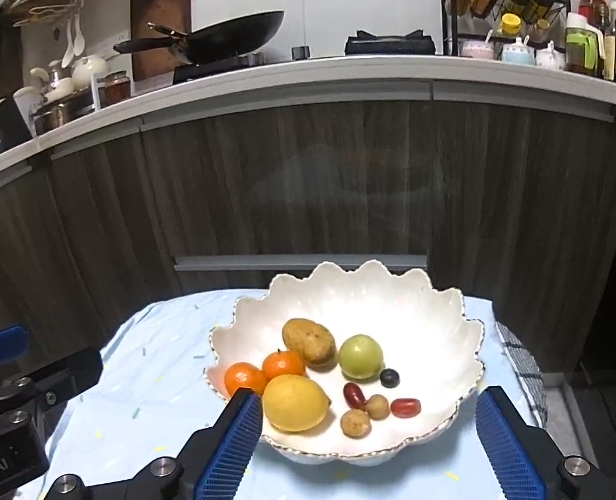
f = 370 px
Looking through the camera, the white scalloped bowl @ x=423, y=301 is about 16.4 inches away.
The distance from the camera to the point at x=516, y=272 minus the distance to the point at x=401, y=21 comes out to -11.6 inches.
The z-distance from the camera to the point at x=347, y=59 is 21.6 inches.
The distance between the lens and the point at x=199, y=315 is 20.8 inches.
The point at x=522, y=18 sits 28.9 inches from the camera.
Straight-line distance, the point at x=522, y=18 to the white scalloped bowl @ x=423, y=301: 34.9 inches.
